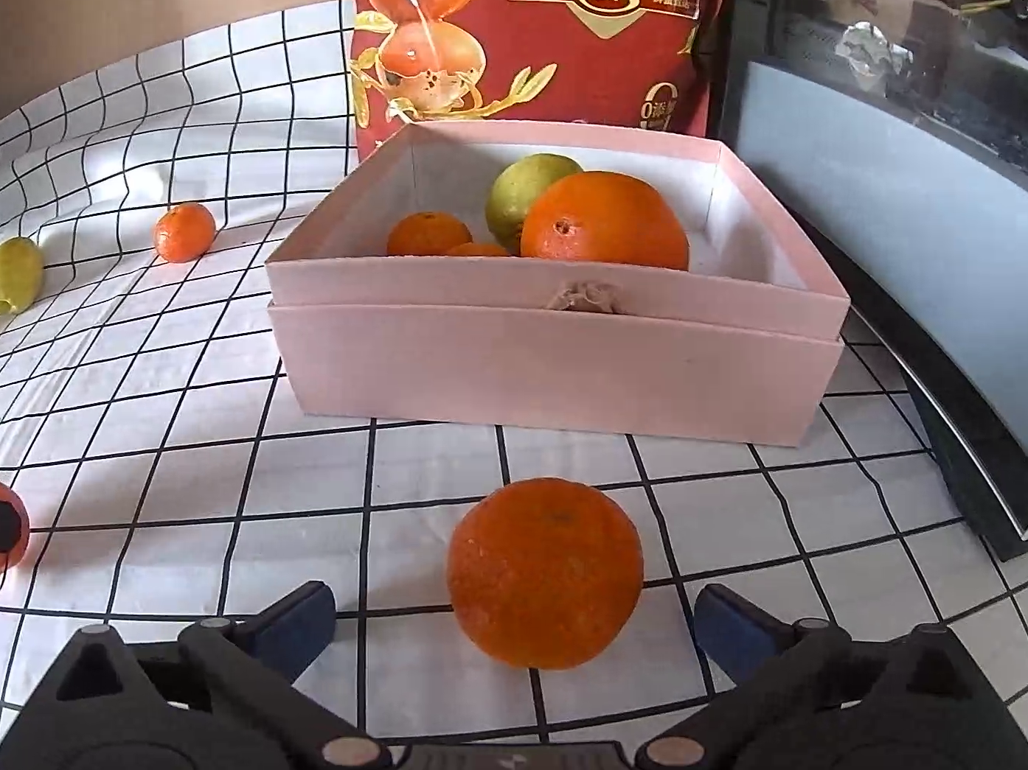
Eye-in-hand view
1. Find which of the pink box and the yellow-green pear-shaped fruit at pixel (x=517, y=188) lies farther from the camera.
The yellow-green pear-shaped fruit.
2. Which is the more distant of the bigger orange at pixel (x=546, y=561) and the red egg package?
The red egg package.
3. is the bigger orange at pixel (x=546, y=561) thinner than 2.4 inches across
Answer yes or no.
Yes.
4. Taking depth into account, what's the distance between the bigger orange at pixel (x=546, y=561) and the yellow-green pear-shaped fruit at pixel (x=517, y=188)? Roughly is fine.
8 inches.
